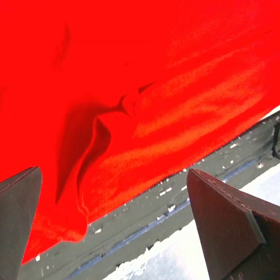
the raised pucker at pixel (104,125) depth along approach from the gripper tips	7.0 centimeters.
